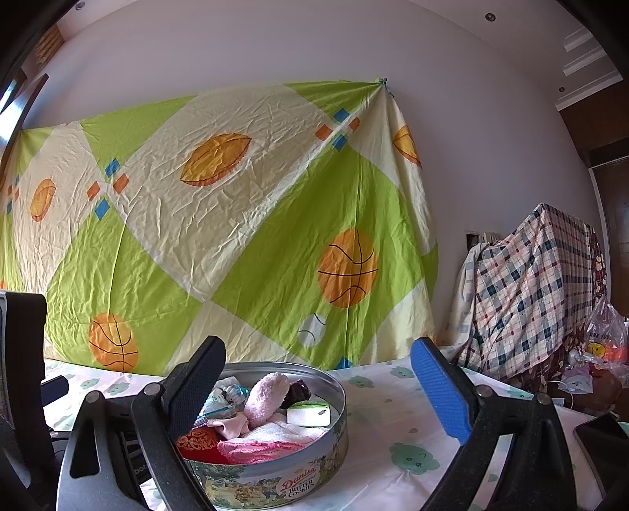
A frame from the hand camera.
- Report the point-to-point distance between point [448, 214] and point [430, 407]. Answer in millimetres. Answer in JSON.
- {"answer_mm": 512}
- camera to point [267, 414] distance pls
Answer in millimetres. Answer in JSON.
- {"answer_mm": 244}
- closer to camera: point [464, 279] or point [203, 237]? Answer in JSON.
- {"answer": "point [203, 237]"}
